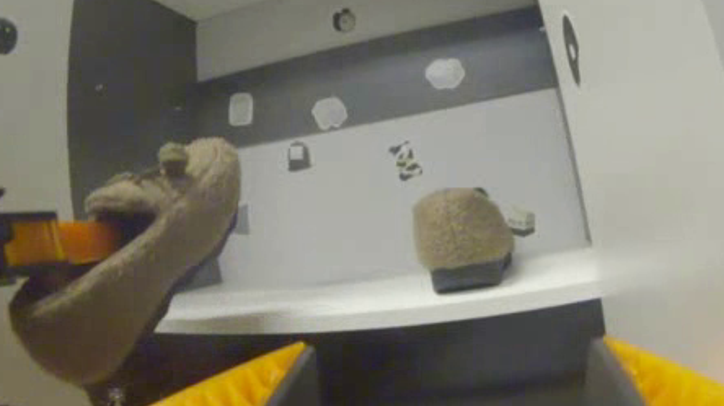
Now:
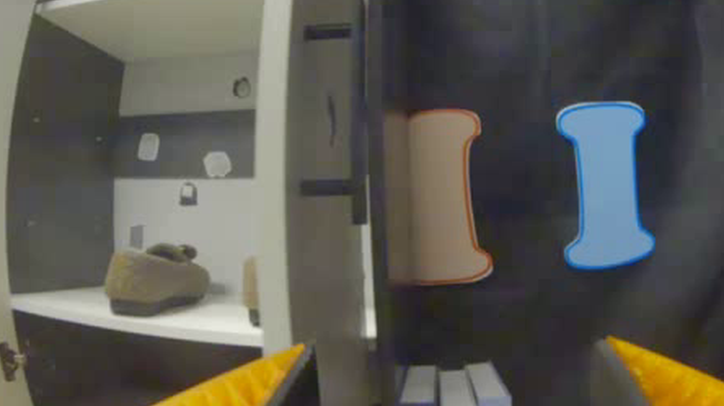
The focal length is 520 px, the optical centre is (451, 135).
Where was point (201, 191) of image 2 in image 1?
[313, 150]
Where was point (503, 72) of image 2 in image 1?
out of view
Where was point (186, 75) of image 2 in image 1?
[273, 20]
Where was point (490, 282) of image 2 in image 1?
hidden
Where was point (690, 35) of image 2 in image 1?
out of view
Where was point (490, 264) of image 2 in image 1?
hidden
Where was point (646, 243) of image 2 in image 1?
out of view
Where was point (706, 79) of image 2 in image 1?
out of view
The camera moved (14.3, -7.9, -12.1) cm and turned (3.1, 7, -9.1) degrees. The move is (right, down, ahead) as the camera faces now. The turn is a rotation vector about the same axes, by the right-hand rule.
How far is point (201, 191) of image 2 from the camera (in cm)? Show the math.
Match in image 1: (313, 150)
Lens distortion: too large to triangulate
Depth by eye ≈ 75.8 cm
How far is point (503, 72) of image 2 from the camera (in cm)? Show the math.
Match in image 1: out of view, so can't triangulate
Depth by eye ≈ 86.8 cm
